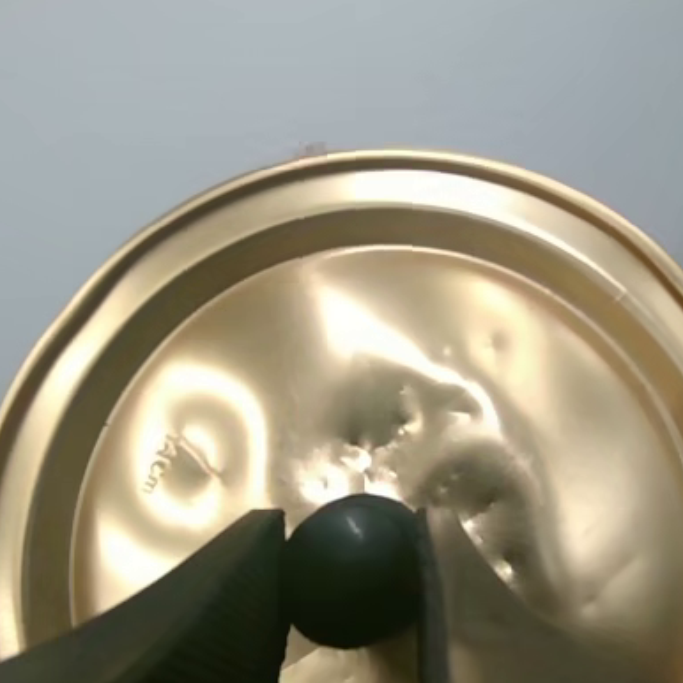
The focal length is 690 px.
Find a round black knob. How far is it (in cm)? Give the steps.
Location: (351, 570)
Edge pixels: (351, 496), (351, 646)
Span in pixels = 646 - 496 = 150 px
Real span ~ 2.6 cm
Depth = focal length * real span / span in pixels = 690 * 2.6 / 150 = 12.0 cm
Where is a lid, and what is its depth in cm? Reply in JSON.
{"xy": [434, 331], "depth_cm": 14.5}
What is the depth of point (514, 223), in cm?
14.0
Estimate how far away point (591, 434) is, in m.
0.141
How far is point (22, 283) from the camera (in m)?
0.340
